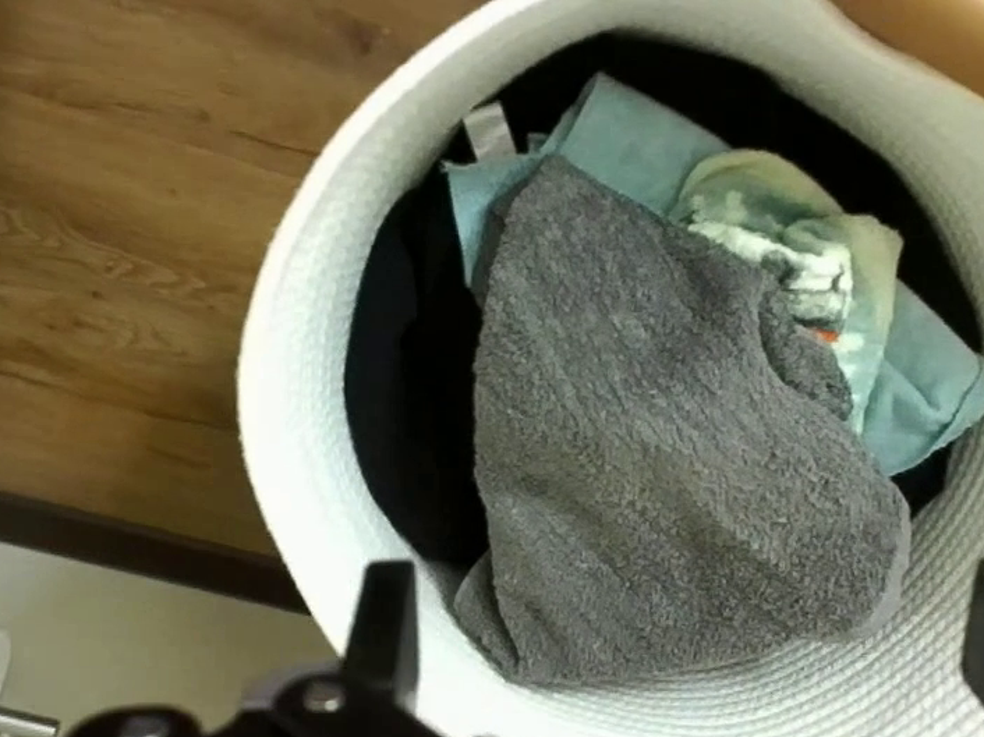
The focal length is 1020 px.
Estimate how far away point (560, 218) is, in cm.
46.9
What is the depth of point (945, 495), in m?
0.610
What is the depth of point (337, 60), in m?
1.084
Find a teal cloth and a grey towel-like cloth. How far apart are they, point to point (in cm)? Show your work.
Teal cloth: pixel (623, 137), depth ≈ 52.2 cm
Grey towel-like cloth: pixel (692, 503), depth ≈ 48.2 cm
Offset across the image ≈ 19.0 cm
Depth offset = 52.2 − 48.2 = 4.0 cm
Distance = √(offset across the image² + depth offset²) = √(19.0² + 4.0²) = 19.4 cm
